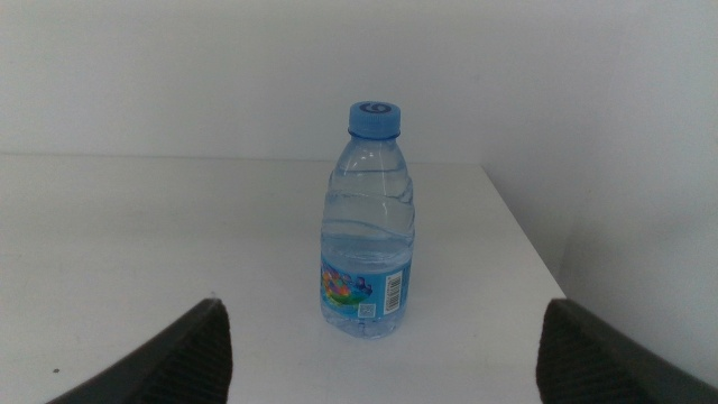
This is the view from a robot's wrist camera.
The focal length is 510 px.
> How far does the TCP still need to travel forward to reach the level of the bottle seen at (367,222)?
Roughly 20.2 centimeters ahead of the tips.
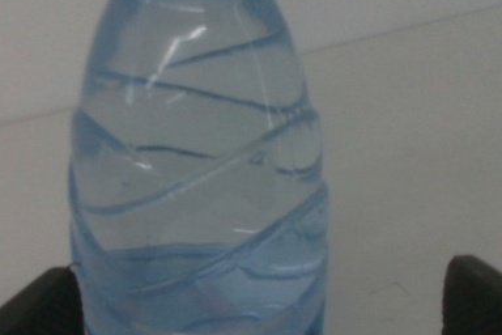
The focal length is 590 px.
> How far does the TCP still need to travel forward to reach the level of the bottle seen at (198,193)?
Roughly 16.6 centimeters ahead of the tips.
